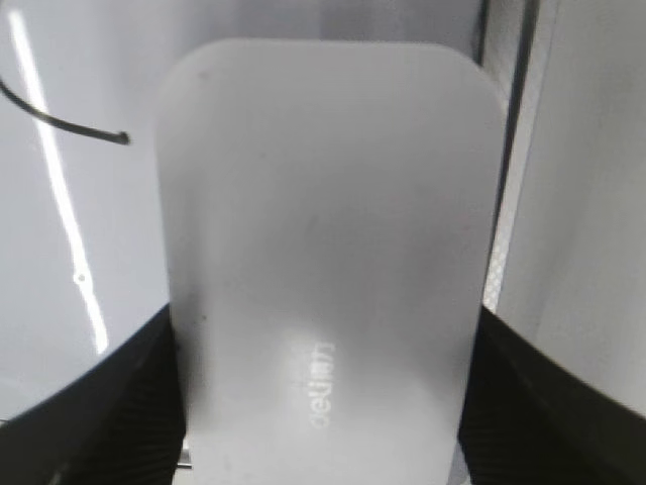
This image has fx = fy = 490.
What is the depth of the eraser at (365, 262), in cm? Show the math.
Physical size ≈ 6.1 cm
Edges: (168, 262), (485, 262)
Apparent size = 485 - 168 = 317 px
Depth = focal length * physical size / apparent size = 490 * 6.1 / 317 = 9.4 cm
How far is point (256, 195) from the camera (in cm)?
9.0
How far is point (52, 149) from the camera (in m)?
0.15
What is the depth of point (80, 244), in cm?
17.2
